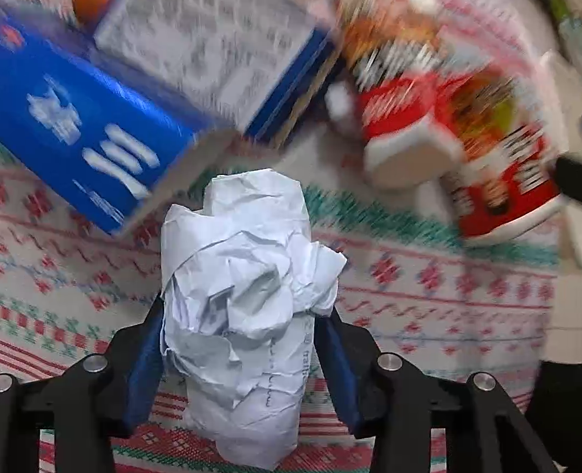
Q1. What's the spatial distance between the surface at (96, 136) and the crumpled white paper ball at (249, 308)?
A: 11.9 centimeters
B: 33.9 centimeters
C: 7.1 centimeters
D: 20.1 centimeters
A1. C: 7.1 centimeters

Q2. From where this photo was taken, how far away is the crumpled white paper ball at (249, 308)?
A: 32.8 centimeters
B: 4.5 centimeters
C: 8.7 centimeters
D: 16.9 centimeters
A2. C: 8.7 centimeters

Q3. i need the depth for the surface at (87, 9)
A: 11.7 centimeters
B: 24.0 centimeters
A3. A: 11.7 centimeters

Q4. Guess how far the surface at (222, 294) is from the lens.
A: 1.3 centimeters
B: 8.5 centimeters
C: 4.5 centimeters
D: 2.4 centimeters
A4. B: 8.5 centimeters

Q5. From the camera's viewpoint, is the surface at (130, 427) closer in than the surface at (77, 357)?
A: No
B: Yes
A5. B: Yes

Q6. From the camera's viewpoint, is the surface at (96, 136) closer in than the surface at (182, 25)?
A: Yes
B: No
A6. A: Yes

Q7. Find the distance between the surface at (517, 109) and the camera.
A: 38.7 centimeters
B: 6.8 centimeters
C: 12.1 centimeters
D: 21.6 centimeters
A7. C: 12.1 centimeters

